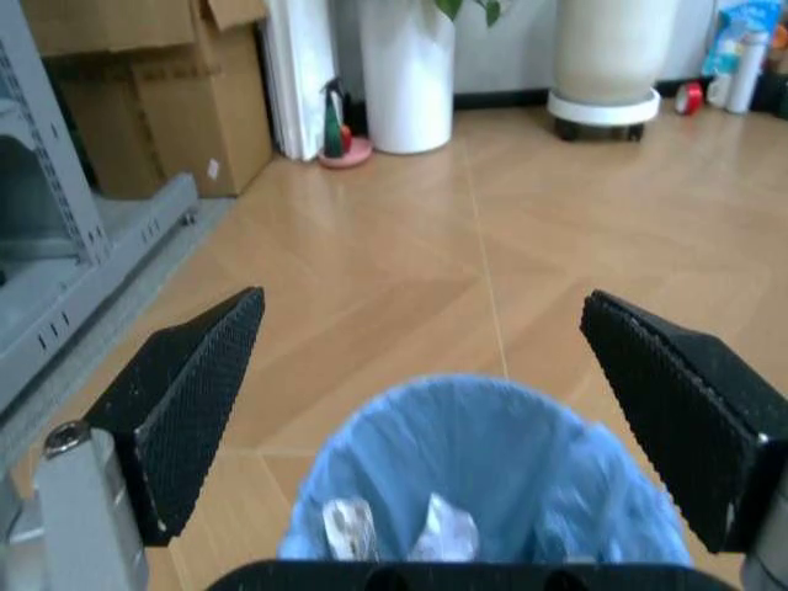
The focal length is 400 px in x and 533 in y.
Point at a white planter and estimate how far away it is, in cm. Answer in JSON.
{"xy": [406, 33], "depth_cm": 137.6}
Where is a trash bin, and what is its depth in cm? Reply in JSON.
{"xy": [554, 491], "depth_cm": 30.6}
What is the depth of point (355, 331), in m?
0.82
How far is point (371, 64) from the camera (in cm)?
147.6
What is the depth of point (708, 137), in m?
1.46
